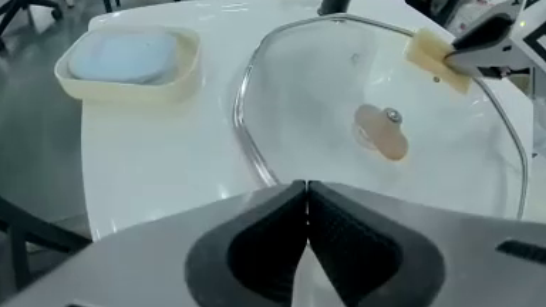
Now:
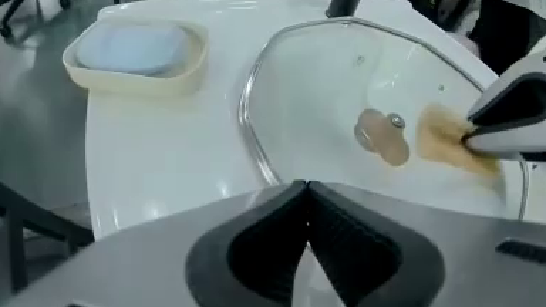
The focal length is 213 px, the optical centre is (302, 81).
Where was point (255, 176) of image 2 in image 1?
[253, 179]
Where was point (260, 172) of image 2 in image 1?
[258, 174]
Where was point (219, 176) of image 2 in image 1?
[217, 181]
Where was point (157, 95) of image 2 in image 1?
[151, 103]
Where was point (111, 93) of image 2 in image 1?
[105, 102]
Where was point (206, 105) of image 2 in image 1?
[201, 110]
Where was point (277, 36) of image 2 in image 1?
[270, 36]
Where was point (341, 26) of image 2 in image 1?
[333, 23]
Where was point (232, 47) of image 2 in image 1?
[225, 50]
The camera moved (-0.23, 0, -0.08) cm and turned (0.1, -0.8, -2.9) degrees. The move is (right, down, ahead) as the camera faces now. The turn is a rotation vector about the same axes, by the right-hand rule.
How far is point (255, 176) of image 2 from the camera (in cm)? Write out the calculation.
Match in image 1: (253, 179)
Lens distortion: too large to triangulate
Depth ≈ 12.0 cm
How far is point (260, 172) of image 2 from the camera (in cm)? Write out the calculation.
Match in image 1: (258, 174)
Lens distortion: too large to triangulate
Depth ≈ 11.8 cm
